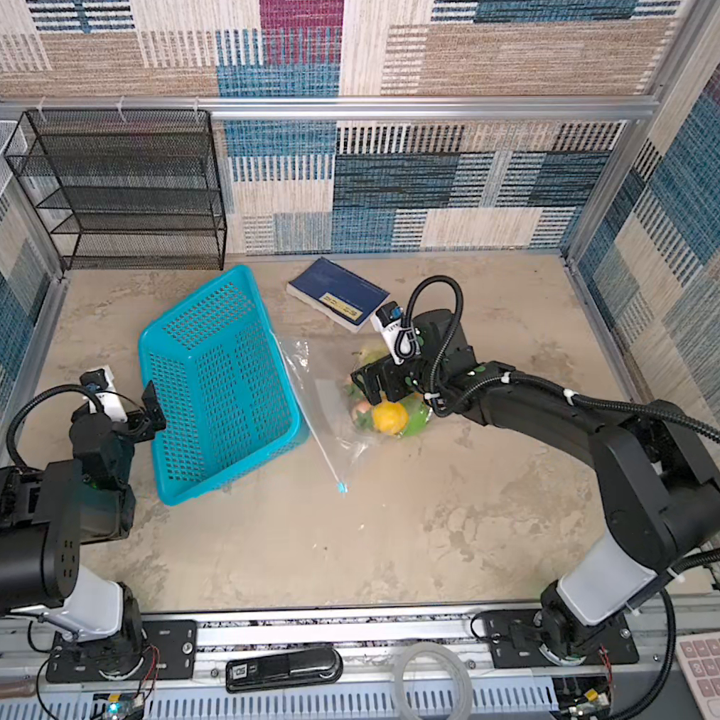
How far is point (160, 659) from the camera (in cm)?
73.9
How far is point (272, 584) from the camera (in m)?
0.80
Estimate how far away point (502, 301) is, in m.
1.17
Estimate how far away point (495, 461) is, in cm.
92.4
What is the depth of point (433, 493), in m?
0.88
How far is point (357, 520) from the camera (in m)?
0.86
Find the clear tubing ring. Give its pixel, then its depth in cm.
(401, 704), 71.0 cm
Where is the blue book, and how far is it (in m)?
(337, 293), 1.145 m
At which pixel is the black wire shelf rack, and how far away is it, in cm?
(113, 190), 111.8 cm
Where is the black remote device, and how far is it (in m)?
(323, 664), 0.685 m
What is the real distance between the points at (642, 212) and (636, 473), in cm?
72.8
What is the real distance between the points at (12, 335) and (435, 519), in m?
0.87
